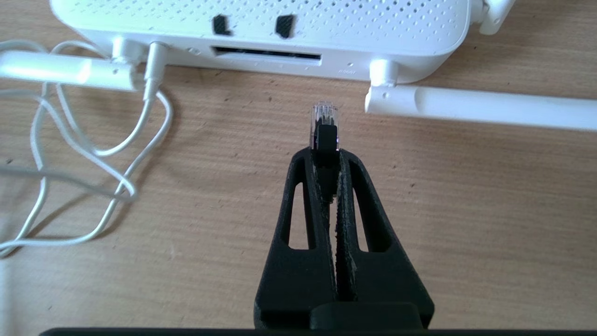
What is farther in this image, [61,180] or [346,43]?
[61,180]

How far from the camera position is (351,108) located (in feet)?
0.551

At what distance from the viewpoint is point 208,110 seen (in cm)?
17.2

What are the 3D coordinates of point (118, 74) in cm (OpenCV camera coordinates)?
(-8.9, -4.8, 14.9)

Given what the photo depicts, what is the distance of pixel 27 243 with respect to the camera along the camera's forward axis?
0.529 ft

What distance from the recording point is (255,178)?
16.6 centimetres

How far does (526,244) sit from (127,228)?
21.1 centimetres

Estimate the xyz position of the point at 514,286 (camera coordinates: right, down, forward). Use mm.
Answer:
(109, 58, 154)

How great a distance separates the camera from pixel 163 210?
0.166 m

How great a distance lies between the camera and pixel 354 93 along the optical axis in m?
0.169

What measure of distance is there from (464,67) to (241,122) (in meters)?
0.127

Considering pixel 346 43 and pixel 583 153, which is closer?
pixel 346 43

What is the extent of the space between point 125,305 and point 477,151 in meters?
0.204

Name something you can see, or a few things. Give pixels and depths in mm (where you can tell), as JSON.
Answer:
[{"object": "white router", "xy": [260, 28], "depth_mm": 141}, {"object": "clear-tipped black ethernet cable", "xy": [324, 128]}]

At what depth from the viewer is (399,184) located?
162 mm

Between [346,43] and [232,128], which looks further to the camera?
[232,128]

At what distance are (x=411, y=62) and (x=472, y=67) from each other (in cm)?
4.9

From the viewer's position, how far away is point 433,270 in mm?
156
